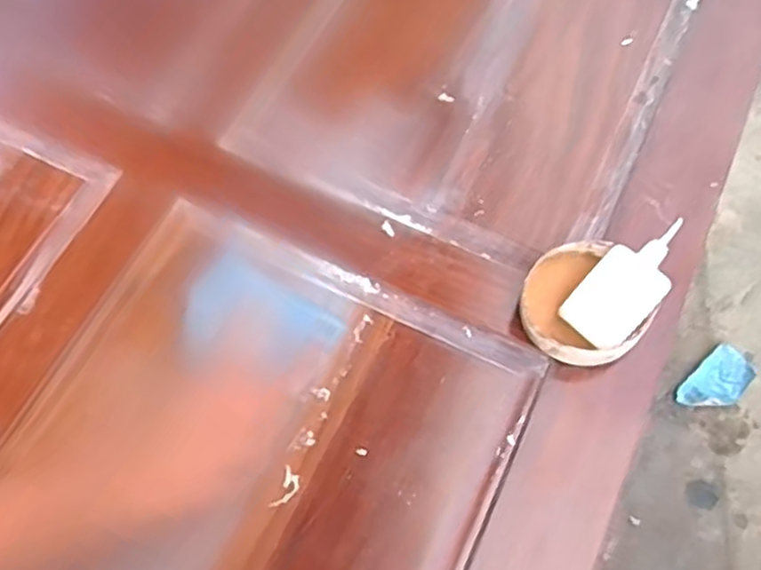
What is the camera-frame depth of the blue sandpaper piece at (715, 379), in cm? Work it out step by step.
Opposite edges: (735, 347), (681, 405)
Actual size parallel to the image plane ≈ 11.0 cm
Apparent size = √((735 − 681)² + (405 − 347)²) = 79 px
Focal length ≈ 720 px
Depth = focal length × actual size ÷ apparent size = 720 × 11.0 ÷ 79 = 100.3 cm
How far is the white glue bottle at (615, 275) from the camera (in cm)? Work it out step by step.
Opposite edges: (683, 219), (581, 336)
Actual size parallel to the image plane ≈ 11.8 cm
Apparent size = √((683 − 581)² + (336 − 219)²) = 155 px
Depth = focal length × actual size ÷ apparent size = 720 × 11.8 ÷ 155 = 54.8 cm
